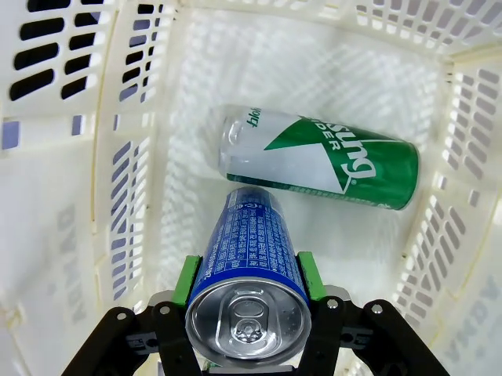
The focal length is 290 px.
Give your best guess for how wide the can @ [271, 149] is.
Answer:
Approx. 0.048 meters.
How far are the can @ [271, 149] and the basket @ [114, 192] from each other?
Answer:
Approx. 0.103 meters.
